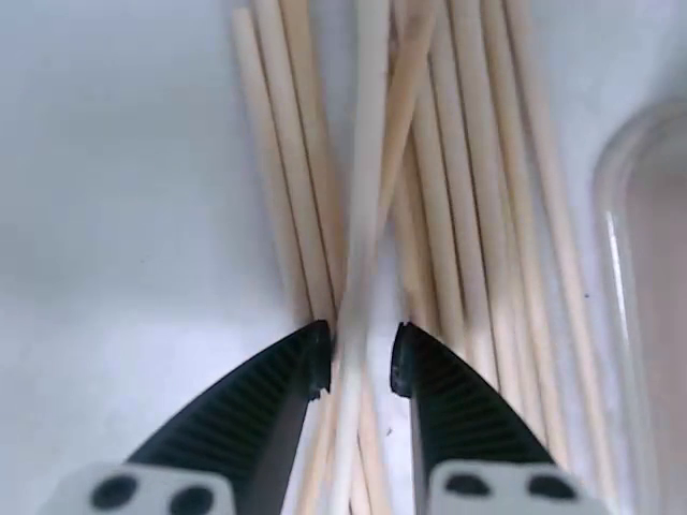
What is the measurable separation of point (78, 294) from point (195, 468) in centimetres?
6.9

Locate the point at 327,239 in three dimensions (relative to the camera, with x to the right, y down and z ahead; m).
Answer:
(-0.007, -0.005, 0.127)

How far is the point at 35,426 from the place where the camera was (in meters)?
0.135

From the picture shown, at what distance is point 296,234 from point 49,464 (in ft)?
0.320

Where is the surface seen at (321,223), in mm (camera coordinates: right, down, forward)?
(-9, -9, 126)

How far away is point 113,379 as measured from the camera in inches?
5.27

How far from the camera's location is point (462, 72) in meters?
0.118

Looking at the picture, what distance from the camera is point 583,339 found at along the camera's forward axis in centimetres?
13.8

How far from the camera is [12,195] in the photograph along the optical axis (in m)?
0.116

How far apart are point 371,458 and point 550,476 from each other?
0.251ft

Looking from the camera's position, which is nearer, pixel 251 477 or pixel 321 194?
pixel 251 477

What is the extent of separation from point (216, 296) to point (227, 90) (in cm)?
5.3

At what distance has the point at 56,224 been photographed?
0.121m

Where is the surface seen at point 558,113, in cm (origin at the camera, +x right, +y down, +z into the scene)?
(5.2, -3.7, 12.3)

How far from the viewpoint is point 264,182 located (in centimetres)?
12.2

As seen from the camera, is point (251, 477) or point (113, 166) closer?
point (251, 477)

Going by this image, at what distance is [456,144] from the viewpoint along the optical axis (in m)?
0.122

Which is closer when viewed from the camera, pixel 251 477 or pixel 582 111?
pixel 251 477

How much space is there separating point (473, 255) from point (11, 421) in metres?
0.135

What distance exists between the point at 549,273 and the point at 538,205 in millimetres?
19

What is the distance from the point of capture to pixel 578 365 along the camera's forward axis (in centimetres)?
14.2
